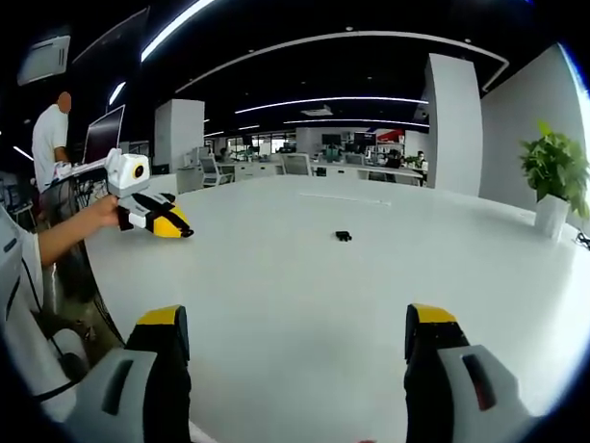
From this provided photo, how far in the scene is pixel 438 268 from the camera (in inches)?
8.47

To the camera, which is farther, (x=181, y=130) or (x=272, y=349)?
(x=181, y=130)

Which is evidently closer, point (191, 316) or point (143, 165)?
point (191, 316)

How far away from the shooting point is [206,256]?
25.7cm

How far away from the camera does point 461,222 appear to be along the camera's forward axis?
1.296ft

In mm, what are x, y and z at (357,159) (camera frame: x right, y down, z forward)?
(1271, -1264, 3866)

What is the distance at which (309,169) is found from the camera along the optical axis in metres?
2.795

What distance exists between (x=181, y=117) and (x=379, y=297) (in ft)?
18.156

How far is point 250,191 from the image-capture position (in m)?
0.762

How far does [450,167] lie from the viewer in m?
2.437

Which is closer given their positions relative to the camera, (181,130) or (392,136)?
(181,130)

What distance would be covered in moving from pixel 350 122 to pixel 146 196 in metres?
5.805

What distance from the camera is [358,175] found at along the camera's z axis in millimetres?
2695

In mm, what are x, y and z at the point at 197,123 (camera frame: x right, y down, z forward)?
(-2575, -2580, 4484)

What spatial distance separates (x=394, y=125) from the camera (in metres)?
4.631

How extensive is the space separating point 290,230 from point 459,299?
0.282 meters

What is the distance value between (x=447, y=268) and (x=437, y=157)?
10.672 feet

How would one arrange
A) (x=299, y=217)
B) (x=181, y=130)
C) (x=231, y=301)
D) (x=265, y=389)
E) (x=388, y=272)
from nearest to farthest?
(x=265, y=389), (x=231, y=301), (x=388, y=272), (x=299, y=217), (x=181, y=130)

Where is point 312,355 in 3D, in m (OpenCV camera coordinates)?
(0.012, 0.093, 0.118)

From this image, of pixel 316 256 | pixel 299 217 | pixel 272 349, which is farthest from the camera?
pixel 299 217

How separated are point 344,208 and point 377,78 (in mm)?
4544

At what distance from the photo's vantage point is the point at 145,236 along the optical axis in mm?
313

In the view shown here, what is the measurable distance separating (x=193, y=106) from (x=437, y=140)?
5520mm
